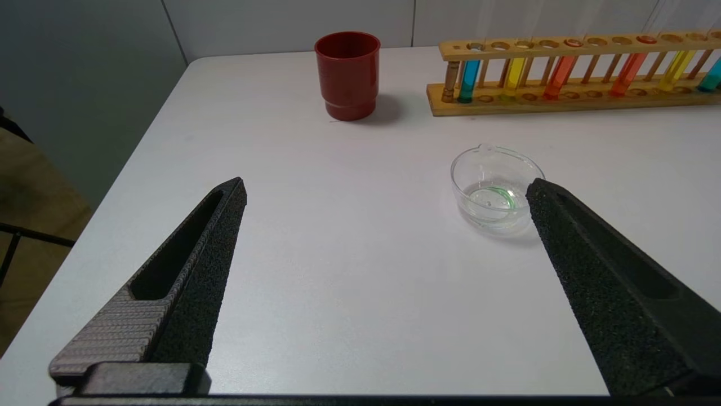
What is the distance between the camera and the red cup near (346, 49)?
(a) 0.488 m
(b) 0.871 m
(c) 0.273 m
a
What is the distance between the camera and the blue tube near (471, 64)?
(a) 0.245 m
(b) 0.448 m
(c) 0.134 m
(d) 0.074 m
b
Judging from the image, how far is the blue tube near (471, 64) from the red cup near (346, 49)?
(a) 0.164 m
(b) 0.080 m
a
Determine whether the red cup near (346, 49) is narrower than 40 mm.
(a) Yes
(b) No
b
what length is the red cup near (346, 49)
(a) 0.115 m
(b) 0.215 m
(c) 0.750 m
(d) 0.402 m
a
